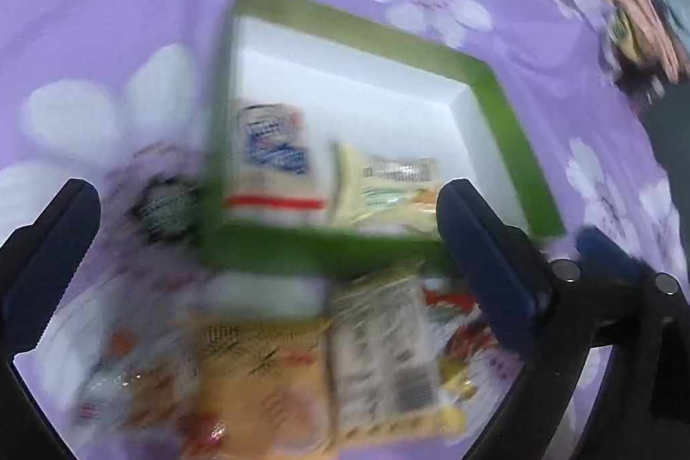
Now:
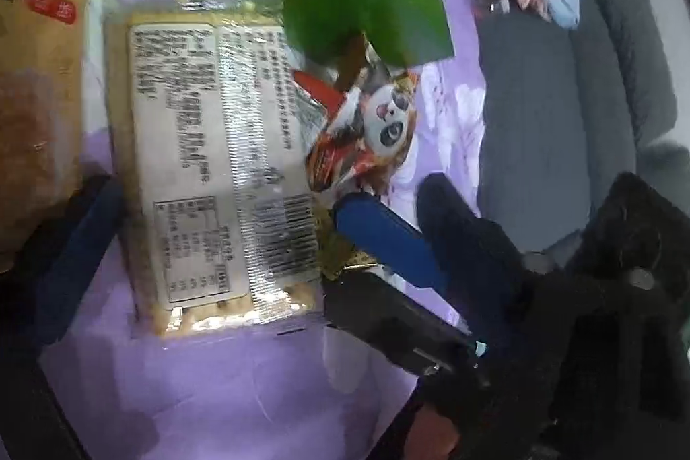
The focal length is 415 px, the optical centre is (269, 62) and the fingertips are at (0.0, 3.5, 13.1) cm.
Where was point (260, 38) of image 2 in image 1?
[402, 287]
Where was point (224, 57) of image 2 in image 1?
[381, 310]
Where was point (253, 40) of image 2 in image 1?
[398, 290]
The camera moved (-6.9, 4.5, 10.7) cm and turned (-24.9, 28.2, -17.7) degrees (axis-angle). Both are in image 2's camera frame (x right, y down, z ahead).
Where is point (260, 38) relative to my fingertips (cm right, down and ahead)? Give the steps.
In image 1: (402, 287)
Lens distortion: too large to triangulate
Depth: about 12.9 cm
Right of the camera = (x - centre x) * depth / focal length = (260 - 269) * 12.9 / 415 = -0.3 cm
Down from the camera = (y - centre y) * depth / focal length = (38 - 62) * 12.9 / 415 = -0.7 cm
From the fingertips = (right, down, depth) - fingertips = (-0.3, -0.7, 12.9) - (0.0, 3.5, 13.1) = (-0.3, -4.2, -0.2) cm
Between the fingers? no
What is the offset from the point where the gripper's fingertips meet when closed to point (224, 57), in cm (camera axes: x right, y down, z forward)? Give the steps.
In image 1: (381, 310)
Lens distortion: too large to triangulate
Depth: about 12.3 cm
Right of the camera = (x - centre x) * depth / focal length = (224 - 269) * 12.3 / 415 = -1.3 cm
Down from the camera = (y - centre y) * depth / focal length = (57 - 62) * 12.3 / 415 = -0.1 cm
From the fingertips = (right, down, depth) - fingertips = (-1.3, -0.1, 12.3) - (0.0, 3.5, 13.1) = (-1.3, -3.6, -0.8) cm
Between the fingers? no
